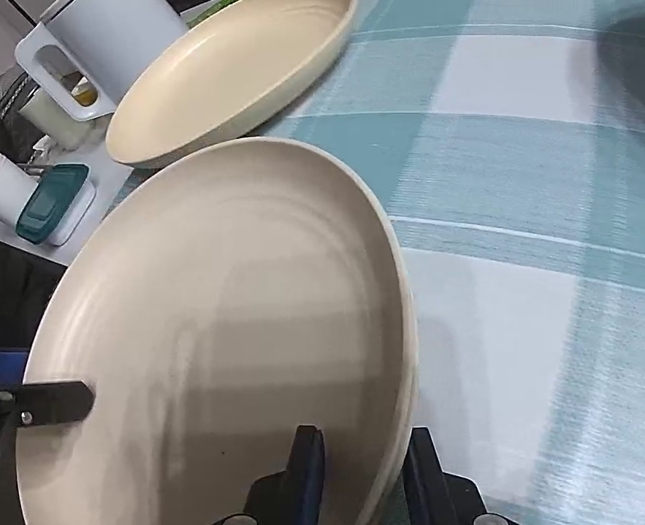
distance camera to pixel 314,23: 28.9 cm
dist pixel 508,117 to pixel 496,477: 14.8 cm
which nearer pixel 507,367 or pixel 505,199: pixel 507,367
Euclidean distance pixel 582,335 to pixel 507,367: 2.6 cm
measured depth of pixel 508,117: 17.9 cm
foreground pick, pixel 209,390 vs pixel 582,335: pixel 582,335
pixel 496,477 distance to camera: 11.0 cm
